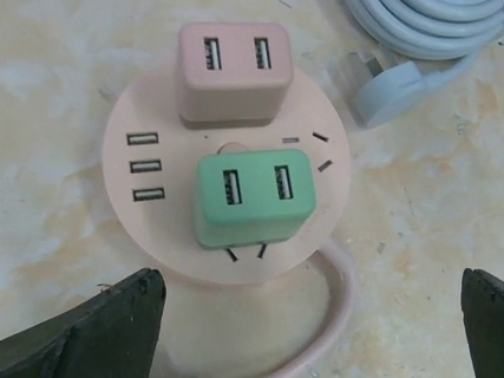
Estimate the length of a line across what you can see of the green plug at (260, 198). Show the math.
Actual size ~ 4.1 cm
Endpoints: (195, 203), (315, 194)
Size in the image = sqrt((315 - 195)**2 + (203 - 194)**2) = 120 px
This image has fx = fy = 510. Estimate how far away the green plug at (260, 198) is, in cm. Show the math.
Distance from the camera = focal length * actual size / size in the image = 510 * 4.1 / 120 = 17.4 cm
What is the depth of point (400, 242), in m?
0.27
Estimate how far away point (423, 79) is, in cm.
25.0
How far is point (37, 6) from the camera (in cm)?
24.0
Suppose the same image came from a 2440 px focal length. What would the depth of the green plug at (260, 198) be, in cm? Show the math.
Distance from the camera = focal length * actual size / size in the image = 2440 * 4.1 / 120 = 83.4 cm
